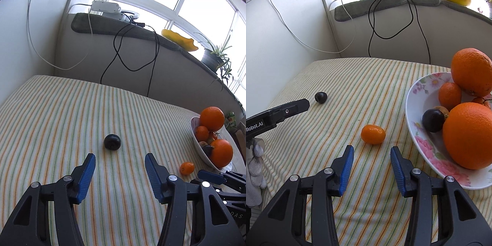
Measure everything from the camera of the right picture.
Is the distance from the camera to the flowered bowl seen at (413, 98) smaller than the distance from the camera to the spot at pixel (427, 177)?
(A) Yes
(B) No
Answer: (B)
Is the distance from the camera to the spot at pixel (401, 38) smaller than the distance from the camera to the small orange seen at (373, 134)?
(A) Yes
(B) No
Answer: (B)
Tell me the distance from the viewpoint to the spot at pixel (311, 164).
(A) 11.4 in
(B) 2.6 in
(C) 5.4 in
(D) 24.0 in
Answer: (C)
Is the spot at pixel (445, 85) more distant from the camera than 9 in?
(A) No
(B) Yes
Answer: (A)
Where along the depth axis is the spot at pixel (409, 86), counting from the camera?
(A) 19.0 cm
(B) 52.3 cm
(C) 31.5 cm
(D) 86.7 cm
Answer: (A)
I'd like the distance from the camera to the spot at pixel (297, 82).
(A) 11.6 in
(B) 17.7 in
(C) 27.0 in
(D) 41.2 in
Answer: (A)
